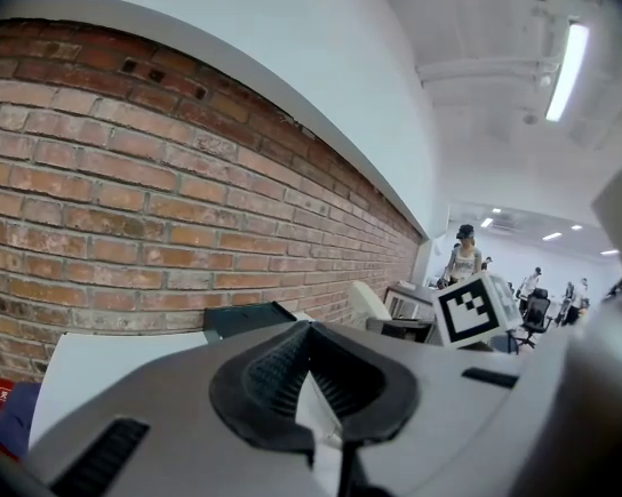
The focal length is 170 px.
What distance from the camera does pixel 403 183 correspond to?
38.37 inches

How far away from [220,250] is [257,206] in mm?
171

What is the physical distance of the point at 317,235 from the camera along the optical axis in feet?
2.369

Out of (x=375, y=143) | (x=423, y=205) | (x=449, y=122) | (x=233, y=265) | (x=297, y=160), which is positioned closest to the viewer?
(x=233, y=265)

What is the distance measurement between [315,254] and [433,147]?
7.360 ft

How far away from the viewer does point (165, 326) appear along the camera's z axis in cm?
36.4

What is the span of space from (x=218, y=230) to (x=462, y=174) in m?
3.500

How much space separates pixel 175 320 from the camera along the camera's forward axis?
383 millimetres

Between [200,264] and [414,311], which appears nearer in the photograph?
[200,264]

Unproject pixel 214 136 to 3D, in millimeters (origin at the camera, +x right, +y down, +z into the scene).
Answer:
(-246, -283, 352)

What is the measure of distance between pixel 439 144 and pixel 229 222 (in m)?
3.301

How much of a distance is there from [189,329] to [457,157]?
3.829 metres

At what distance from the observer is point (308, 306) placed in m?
0.788

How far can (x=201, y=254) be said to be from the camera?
408mm

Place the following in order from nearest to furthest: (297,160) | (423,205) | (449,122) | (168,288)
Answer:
1. (168,288)
2. (297,160)
3. (423,205)
4. (449,122)

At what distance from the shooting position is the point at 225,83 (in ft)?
1.042

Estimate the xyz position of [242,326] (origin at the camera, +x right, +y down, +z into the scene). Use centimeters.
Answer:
(-18.5, 21.6, 43.7)

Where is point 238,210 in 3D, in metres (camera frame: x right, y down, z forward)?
(-0.205, -0.105, 0.457)

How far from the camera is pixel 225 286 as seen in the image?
1.566ft

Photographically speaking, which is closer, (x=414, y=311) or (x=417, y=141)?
(x=417, y=141)

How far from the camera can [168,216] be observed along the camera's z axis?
33.1cm

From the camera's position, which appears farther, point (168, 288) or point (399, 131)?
point (399, 131)

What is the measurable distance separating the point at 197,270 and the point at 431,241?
10.289 ft
